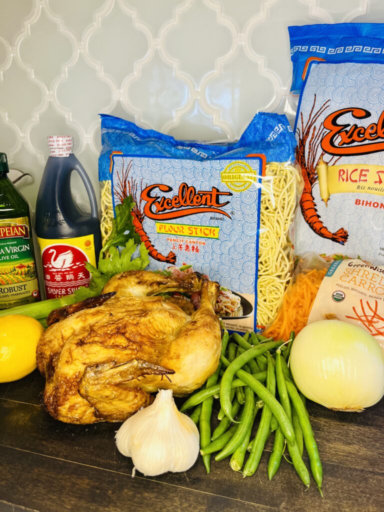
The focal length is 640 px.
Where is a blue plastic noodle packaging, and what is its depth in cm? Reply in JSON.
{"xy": [211, 208], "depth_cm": 72.4}
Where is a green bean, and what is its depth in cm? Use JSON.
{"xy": [209, 408], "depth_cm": 64.4}
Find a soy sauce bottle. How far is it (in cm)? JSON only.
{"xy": [66, 223], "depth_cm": 77.3}
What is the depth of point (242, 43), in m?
0.74
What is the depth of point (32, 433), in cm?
63.2
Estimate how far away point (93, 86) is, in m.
0.81
